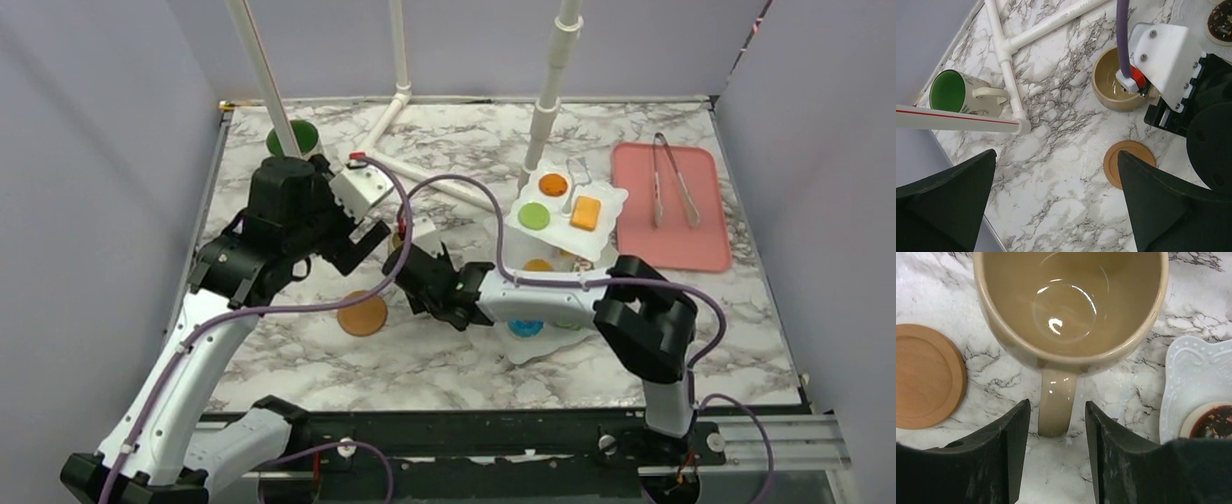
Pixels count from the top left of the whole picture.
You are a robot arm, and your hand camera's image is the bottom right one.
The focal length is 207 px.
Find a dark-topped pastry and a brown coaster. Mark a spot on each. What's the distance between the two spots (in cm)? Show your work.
Dark-topped pastry: pixel (1211, 422), depth: about 16.5 cm
Brown coaster: pixel (925, 375), depth: about 17.4 cm
Offset in the image plane: about 24.2 cm
Depth offset = 17.4 - 16.5 = 0.9 cm
Distance = sqrt(offset in the image plane^2 + depth offset^2) = sqrt(24.2^2 + 0.9^2) = 24.2 cm
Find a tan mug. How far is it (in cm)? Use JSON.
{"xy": [1069, 304], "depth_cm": 16.8}
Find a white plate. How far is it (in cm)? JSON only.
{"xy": [1195, 378], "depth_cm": 18.5}
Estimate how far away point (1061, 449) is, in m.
0.19
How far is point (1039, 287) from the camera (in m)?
0.16
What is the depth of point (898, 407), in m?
0.18
